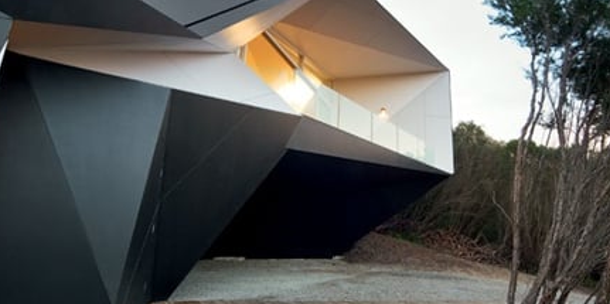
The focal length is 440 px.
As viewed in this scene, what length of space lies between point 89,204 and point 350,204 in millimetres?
6703

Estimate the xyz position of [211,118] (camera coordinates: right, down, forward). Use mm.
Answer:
(-1065, -412, 5521)

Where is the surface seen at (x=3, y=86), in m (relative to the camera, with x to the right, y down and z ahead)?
(-2.60, -0.58, 4.34)

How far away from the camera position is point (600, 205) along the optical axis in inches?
94.5

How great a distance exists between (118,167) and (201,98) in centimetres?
126

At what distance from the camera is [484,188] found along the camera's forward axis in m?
14.3

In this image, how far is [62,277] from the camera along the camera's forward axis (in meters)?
4.11

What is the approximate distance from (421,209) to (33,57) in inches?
500

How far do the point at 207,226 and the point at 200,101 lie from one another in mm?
1696

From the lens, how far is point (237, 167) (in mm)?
6252

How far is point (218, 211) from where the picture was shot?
6160 mm

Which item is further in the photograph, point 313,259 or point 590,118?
point 313,259

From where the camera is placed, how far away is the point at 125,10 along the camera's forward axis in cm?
441

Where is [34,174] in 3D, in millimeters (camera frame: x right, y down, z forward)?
(-2261, 187, 4199)

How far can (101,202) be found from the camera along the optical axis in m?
4.37

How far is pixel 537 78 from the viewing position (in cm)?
351

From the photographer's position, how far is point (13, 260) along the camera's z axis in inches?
157

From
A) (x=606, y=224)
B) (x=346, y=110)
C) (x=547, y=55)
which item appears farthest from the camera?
(x=346, y=110)

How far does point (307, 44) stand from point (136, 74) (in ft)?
21.8

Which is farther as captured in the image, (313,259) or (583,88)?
(313,259)

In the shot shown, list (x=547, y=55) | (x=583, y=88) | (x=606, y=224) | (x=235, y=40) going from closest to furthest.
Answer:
1. (x=606, y=224)
2. (x=547, y=55)
3. (x=583, y=88)
4. (x=235, y=40)

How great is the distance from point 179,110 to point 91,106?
82cm
